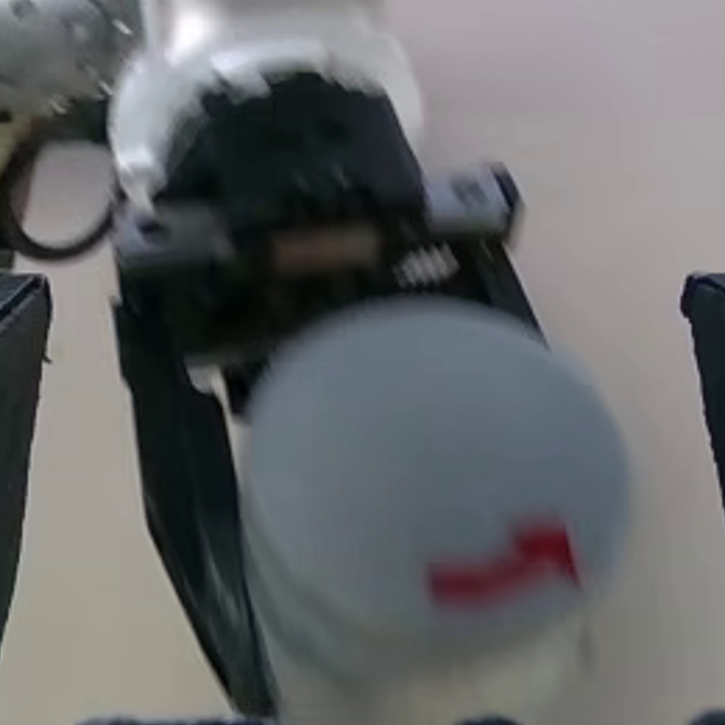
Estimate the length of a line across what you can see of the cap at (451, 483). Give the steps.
Actual span ~ 4.8 cm
Opposite edges: (245, 508), (627, 463)
Span in the image = sqrt((627 - 245)**2 + (508 - 463)**2) = 385 px
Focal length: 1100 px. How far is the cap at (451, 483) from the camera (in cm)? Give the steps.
Distance = focal length * actual span / span in the image = 1100 * 4.8 / 385 = 13.7 cm
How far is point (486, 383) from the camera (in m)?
0.150
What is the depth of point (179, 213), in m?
0.209
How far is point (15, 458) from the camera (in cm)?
11.2
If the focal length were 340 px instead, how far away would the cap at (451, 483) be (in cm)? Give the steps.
Distance = focal length * actual span / span in the image = 340 * 4.8 / 385 = 4.2 cm
